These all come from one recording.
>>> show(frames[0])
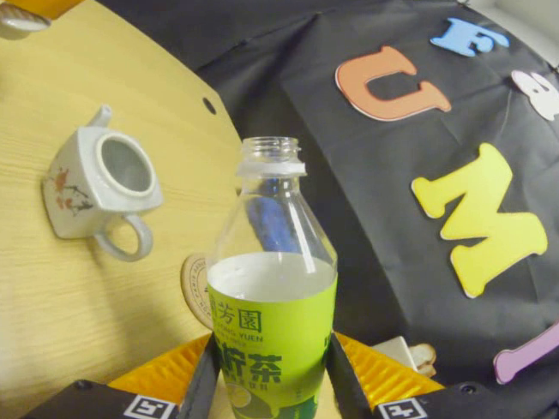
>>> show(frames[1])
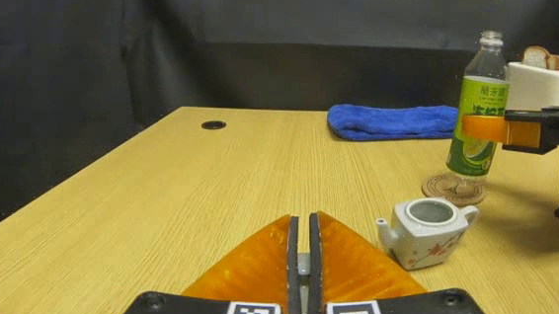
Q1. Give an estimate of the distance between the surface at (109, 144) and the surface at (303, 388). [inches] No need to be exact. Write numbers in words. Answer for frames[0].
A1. eight inches

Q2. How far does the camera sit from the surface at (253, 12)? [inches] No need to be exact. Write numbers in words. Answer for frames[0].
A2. thirty-one inches

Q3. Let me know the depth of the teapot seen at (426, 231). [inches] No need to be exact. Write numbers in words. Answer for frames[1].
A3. nine inches

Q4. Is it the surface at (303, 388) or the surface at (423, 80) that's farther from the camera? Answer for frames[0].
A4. the surface at (423, 80)

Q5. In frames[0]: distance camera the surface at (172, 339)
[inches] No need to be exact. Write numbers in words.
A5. eight inches

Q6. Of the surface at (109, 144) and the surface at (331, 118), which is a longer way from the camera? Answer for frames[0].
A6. the surface at (331, 118)

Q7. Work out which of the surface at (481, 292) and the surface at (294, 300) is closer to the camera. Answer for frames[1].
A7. the surface at (294, 300)

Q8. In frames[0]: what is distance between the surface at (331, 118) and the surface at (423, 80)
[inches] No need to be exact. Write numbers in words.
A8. fifteen inches

